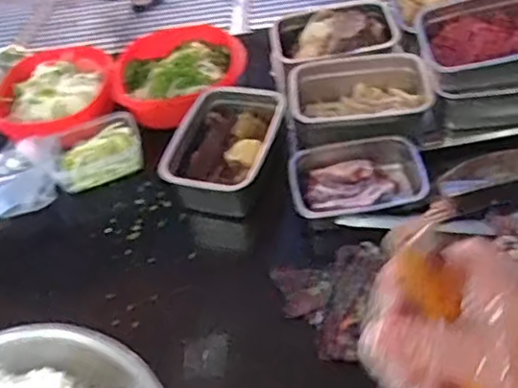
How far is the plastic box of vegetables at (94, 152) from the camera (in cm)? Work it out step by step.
Endpoints: (55, 175), (141, 141)
True size ~ 16.0 cm
Apparent size = sqrt((141 - 55)**2 + (175 - 141)**2) = 92 px
Focal length ~ 630 px
Distance from the camera = focal length * true size / apparent size = 630 * 16.0 / 92 = 109.6 cm
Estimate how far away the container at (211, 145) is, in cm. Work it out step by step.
Endpoints: (249, 87), (194, 212)
True size ~ 21.9 cm
Apparent size = sqrt((249 - 194)**2 + (212 - 87)**2) = 137 px
Distance from the camera = focal length * true size / apparent size = 630 * 21.9 / 137 = 100.7 cm
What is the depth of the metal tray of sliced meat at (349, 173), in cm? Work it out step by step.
Endpoints: (289, 187), (425, 166)
True size ~ 20.3 cm
Apparent size = sqrt((425 - 289)**2 + (187 - 166)**2) = 138 px
Distance from the camera = focal length * true size / apparent size = 630 * 20.3 / 138 = 92.7 cm
